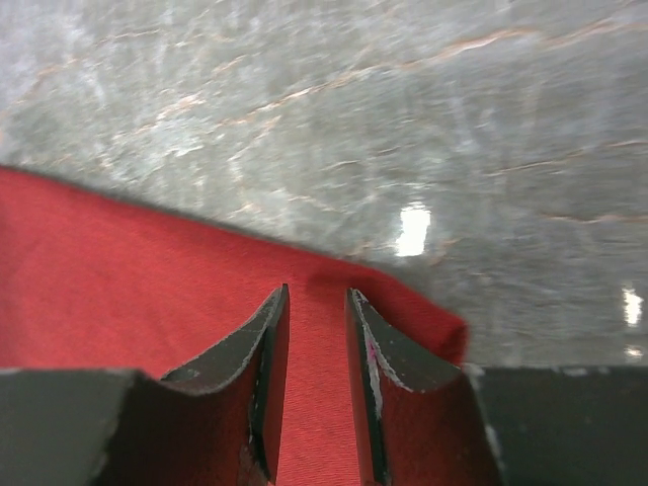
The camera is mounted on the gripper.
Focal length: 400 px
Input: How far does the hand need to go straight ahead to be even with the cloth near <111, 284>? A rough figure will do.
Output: 3in
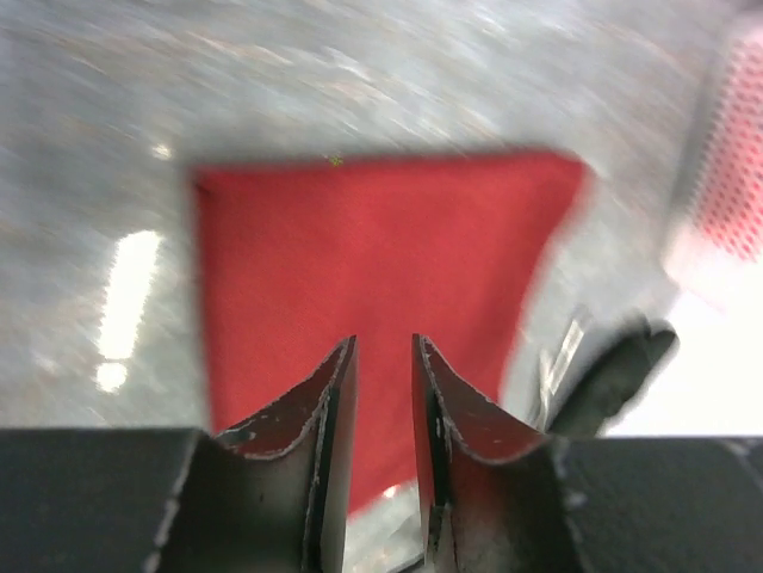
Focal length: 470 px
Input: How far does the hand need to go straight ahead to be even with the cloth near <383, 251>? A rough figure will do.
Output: 3in
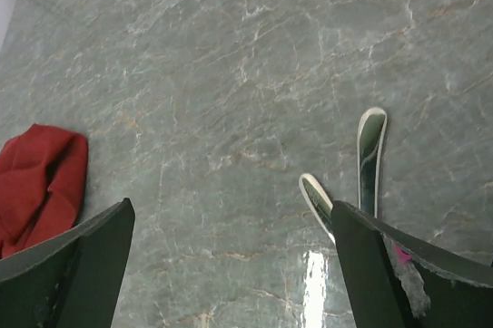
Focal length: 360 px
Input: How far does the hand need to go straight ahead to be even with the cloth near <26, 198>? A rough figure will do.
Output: 7in
